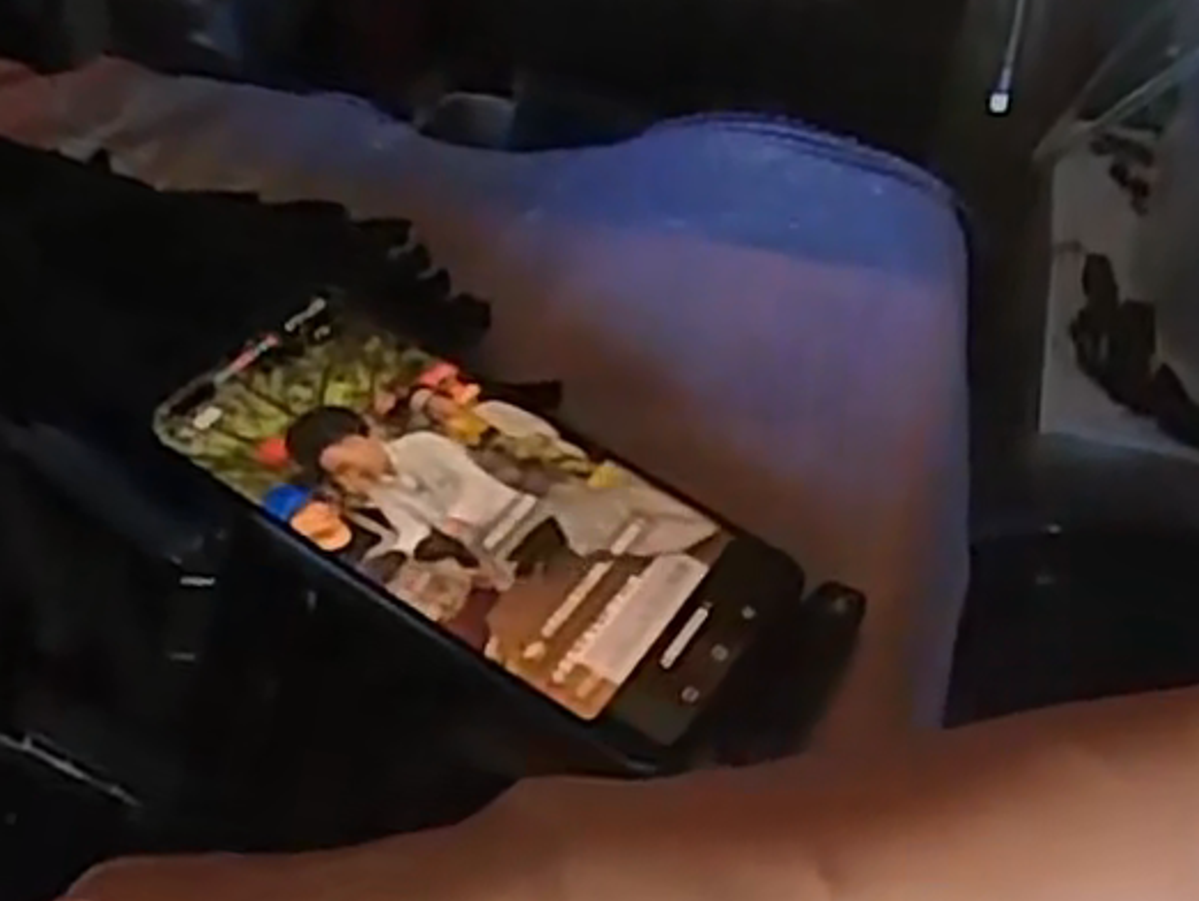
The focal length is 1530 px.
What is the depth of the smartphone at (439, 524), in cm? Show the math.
Opposite edges: (218, 365), (740, 671)
Actual size parallel to the image plane ≈ 15.5 cm
Size in the image = √((740 − 218)² + (671 − 365)²) = 605 px
Depth = focal length × actual size / size in the image = 1530 × 15.5 / 605 = 39.2 cm
